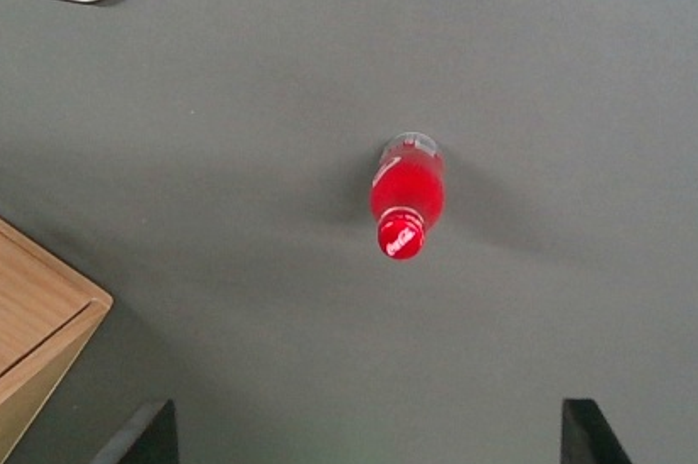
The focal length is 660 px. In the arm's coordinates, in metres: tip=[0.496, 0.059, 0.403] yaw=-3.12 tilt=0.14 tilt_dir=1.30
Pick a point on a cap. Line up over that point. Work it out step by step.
Cap: pixel (400, 231)
Going straight down, the gripper lands at: (412, 125)
Gap right in the image ≈ -0.002 m
Gap up in the image ≈ -0.030 m
Image right, in the arm's axes = (cos(yaw), sin(yaw)) = (cos(-3.12), sin(-3.12)) = (-1.000, -0.022)
Image up, in the arm's axes = (-sin(yaw), cos(yaw)) = (0.022, -1.000)
Move = gap right · image right + gap up · image up = -0.002 · (-1.000, -0.022) + (-0.030) · (0.022, -1.000) = (0.001, 0.030) m
Goal = tip + move = (0.496, 0.059) + (0.001, 0.030) = (0.497, 0.089) m
Distance to move = √(0.001² + 0.030²) = 0.030 m
Lined up before the move (within 0.02 m)? 0.030 ≥ 0.02, so no
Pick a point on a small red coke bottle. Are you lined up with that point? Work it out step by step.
Small red coke bottle: pixel (407, 183)
Going straight down, the gripper lands at: (412, 125)
Gap right in the image ≈ 0.001 m
Gap up in the image ≈ -0.016 m
Image right, in the arm's axes = (cos(yaw), sin(yaw)) = (cos(-3.12), sin(-3.12)) = (-1.000, -0.022)
Image up, in the arm's axes = (-sin(yaw), cos(yaw)) = (0.022, -1.000)
Move = gap right · image right + gap up · image up = 0.001 · (-1.000, -0.022) + (-0.016) · (0.022, -1.000) = (-0.001, 0.016) m
Goal = tip + move = (0.496, 0.059) + (-0.001, 0.016) = (0.495, 0.075) m
Distance to move = √((-0.001)² + 0.016²) = 0.016 m
Lined up (within 0.02 m)? 0.016 < 0.02, so yes
